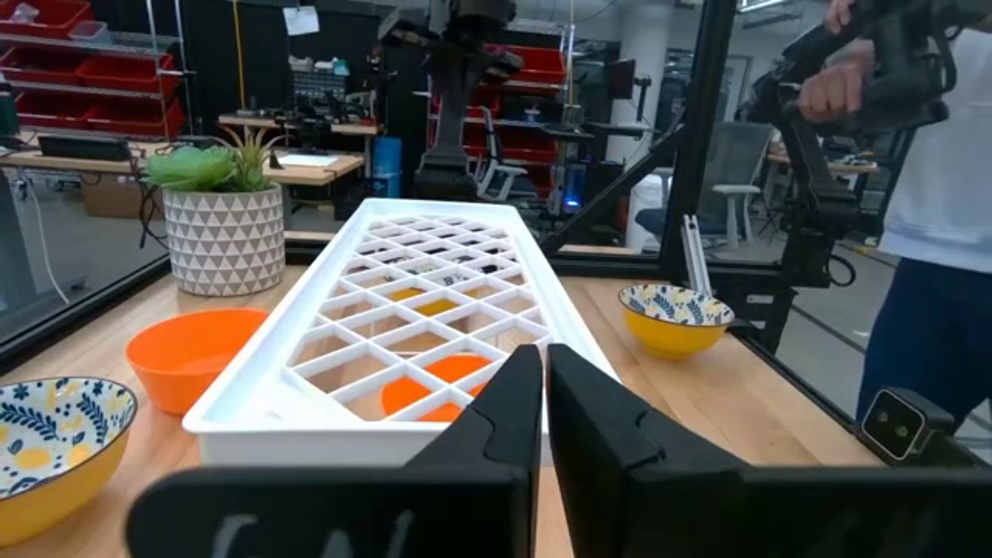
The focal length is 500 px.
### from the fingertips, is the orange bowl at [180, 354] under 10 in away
No.

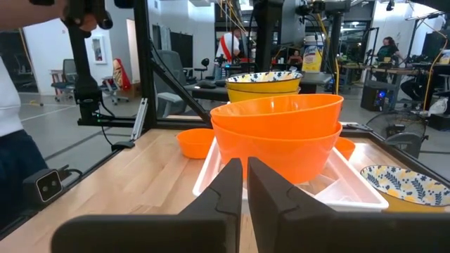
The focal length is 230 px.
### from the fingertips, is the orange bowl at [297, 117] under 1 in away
No.

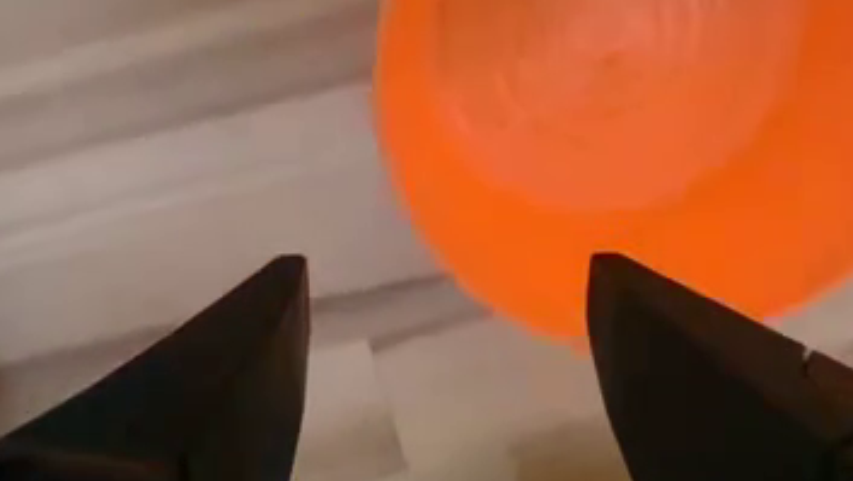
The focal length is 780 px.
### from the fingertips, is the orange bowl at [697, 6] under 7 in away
Yes.

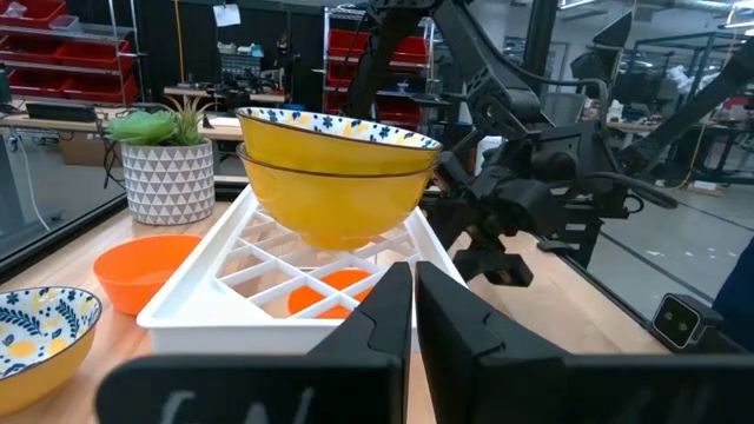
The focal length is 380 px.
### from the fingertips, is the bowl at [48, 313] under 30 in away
Yes.

